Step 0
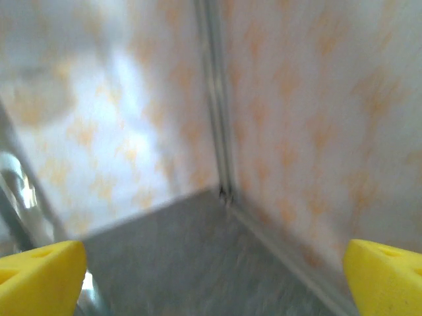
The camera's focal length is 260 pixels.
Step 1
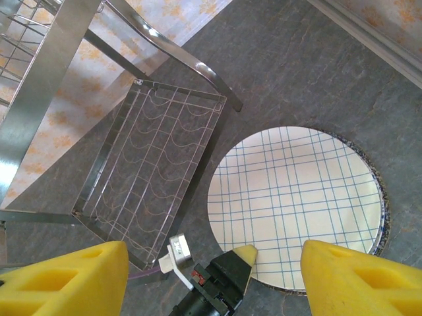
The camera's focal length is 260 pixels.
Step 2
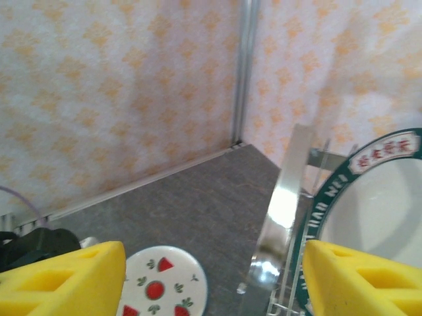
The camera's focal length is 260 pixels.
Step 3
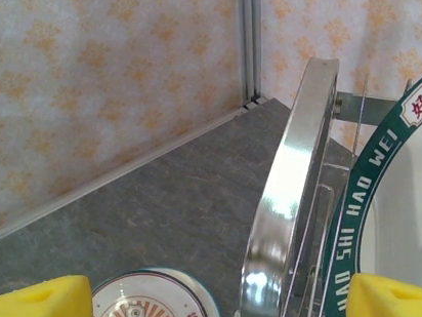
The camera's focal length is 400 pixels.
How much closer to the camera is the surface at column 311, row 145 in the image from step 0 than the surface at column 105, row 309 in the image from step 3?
7.8 inches
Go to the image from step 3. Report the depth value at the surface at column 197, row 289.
approx. 22.9 inches
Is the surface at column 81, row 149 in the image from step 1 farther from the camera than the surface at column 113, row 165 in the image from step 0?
yes
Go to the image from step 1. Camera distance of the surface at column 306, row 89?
approx. 19.5 inches
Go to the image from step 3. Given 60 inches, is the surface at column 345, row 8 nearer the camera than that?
yes
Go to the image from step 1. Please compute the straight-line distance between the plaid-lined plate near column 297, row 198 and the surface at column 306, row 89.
approx. 8.4 inches
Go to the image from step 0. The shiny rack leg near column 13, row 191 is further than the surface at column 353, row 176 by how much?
approx. 5.2 inches
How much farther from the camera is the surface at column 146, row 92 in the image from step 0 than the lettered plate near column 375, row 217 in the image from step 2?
11.8 inches
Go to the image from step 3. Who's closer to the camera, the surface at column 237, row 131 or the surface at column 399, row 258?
the surface at column 399, row 258
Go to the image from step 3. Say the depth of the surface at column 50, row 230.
approx. 27.8 inches
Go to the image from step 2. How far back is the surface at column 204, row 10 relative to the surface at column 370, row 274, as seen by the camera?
approx. 22.5 inches
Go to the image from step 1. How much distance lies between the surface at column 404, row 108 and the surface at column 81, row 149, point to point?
approx. 31.2 inches
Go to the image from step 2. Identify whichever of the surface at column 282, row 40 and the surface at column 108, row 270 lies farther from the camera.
the surface at column 282, row 40
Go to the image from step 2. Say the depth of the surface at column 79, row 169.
approx. 27.7 inches
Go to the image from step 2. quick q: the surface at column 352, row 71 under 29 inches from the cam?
yes
